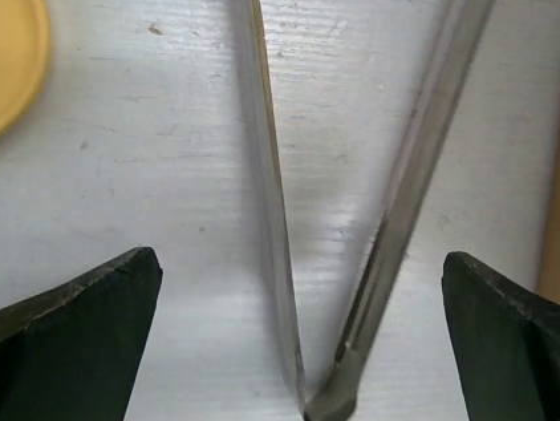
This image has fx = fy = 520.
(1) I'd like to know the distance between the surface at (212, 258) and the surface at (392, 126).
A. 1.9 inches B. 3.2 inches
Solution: B
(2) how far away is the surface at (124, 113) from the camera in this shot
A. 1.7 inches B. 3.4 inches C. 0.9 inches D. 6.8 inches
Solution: D
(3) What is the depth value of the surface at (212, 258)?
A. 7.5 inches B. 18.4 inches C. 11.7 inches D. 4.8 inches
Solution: A
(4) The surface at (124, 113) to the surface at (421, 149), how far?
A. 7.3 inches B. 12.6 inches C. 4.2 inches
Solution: C
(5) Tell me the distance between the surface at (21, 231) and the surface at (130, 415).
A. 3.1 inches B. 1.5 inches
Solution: A
